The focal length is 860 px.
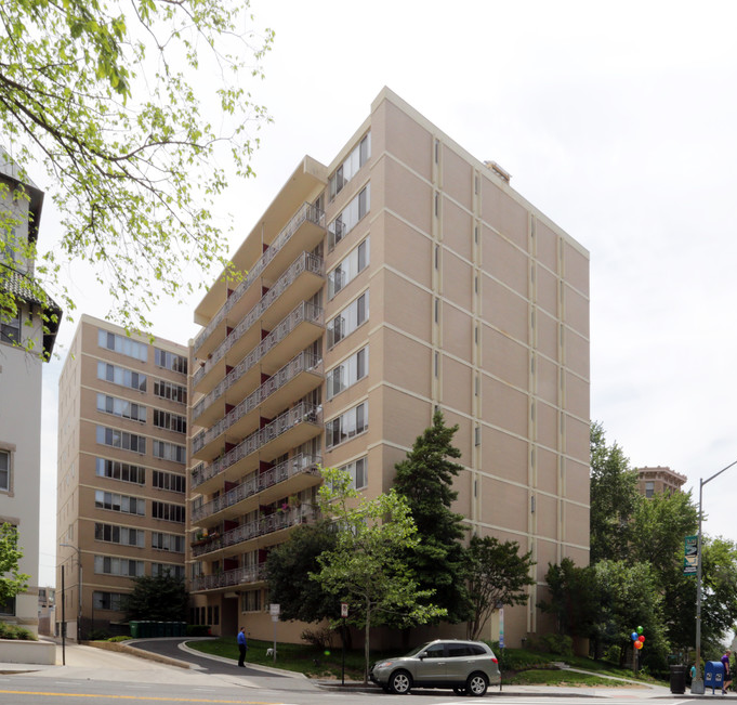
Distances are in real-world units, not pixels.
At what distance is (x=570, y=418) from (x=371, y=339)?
1740 centimetres

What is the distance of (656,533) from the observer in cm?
6140

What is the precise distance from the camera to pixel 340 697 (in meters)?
20.8

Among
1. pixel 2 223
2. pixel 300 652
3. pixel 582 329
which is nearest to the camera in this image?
pixel 2 223

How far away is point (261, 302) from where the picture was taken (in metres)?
50.4

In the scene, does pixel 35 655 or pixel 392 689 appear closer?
pixel 392 689

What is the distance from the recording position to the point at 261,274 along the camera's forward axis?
50.3m

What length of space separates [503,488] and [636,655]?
1129 centimetres

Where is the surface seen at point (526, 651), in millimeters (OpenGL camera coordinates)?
(7564, -14299, -40862)

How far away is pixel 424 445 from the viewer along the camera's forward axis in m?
35.8

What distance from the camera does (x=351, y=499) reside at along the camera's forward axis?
38.5m

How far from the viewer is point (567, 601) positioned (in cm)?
4406

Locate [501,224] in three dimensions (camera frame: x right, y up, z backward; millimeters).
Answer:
(7275, 6978, -46985)

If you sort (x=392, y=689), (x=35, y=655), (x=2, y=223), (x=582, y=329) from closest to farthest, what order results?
(x=2, y=223) → (x=392, y=689) → (x=35, y=655) → (x=582, y=329)

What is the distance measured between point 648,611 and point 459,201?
24.4m

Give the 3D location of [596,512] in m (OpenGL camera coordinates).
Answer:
(16.49, -11.56, -61.75)

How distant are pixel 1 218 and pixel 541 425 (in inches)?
1551

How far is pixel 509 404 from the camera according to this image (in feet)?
149

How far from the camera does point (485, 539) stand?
3746 centimetres

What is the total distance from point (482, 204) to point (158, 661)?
2742 cm

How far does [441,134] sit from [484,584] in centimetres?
2194

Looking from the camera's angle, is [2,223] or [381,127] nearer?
[2,223]

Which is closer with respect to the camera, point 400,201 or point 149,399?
point 400,201
